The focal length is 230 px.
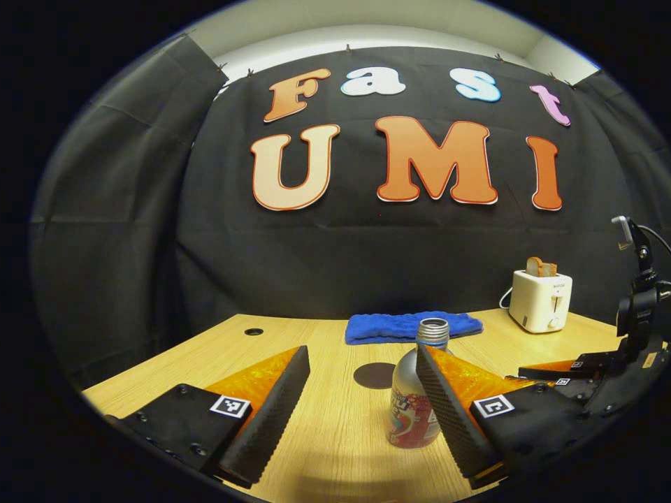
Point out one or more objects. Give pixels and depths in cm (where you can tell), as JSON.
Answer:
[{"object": "bottle", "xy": [411, 412]}, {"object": "coaster", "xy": [372, 375], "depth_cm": 34.1}]

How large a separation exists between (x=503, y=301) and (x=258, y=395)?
0.771 m

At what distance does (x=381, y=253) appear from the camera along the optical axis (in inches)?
24.02

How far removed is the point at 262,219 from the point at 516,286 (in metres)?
0.807

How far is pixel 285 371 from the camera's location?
102mm

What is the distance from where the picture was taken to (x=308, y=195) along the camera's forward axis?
0.635 m

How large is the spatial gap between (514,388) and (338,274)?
1.920 feet

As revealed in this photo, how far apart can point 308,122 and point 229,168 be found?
1.072 ft

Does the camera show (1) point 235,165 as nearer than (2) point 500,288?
No

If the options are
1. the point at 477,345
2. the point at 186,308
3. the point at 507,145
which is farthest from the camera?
the point at 186,308

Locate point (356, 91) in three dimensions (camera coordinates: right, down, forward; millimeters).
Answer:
(54, -640, 591)

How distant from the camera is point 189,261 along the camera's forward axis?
0.718 metres

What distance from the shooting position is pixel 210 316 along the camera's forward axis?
728 millimetres

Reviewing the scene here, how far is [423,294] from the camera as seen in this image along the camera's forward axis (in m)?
0.606

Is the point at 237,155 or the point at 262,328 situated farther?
the point at 237,155

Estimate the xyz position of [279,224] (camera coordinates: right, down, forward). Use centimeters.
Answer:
(-16.7, -9.1, 65.2)

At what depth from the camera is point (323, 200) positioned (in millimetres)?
625

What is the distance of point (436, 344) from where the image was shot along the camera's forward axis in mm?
154
